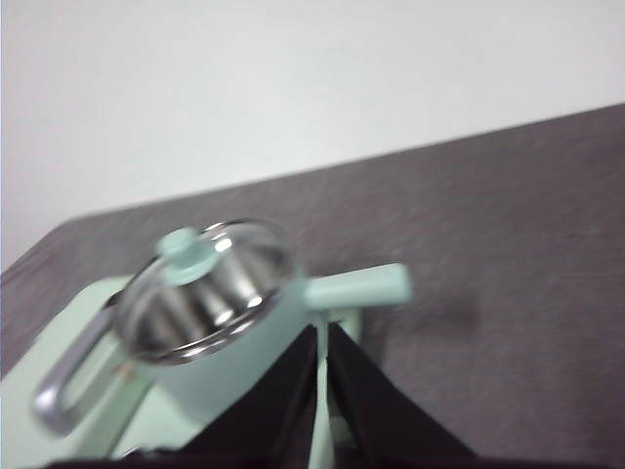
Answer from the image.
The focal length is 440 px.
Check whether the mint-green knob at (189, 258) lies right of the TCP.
No.
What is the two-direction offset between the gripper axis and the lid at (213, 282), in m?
To center the lid at (213, 282) on the tool axis, the gripper moves 0.083 meters to the left and 0.086 meters down.
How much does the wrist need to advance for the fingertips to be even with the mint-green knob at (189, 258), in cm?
Depth-wise, along the approach, the mint-green knob at (189, 258) lies in front of the fingers by 20.5 centimeters.
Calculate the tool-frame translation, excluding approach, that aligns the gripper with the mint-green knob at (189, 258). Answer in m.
To line the gripper up with the mint-green knob at (189, 258) in its own frame, it should move 0.101 meters to the left and 0.069 meters down.
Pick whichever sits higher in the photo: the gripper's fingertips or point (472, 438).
The gripper's fingertips are higher in the photo.
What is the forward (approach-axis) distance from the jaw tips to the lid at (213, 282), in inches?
Moving straight along its axis, the tool tip reaches the level of the lid at (213, 282) after 7.8 inches.
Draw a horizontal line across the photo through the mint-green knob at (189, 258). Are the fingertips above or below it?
The fingertips appear below the mint-green knob at (189, 258) in the photo.
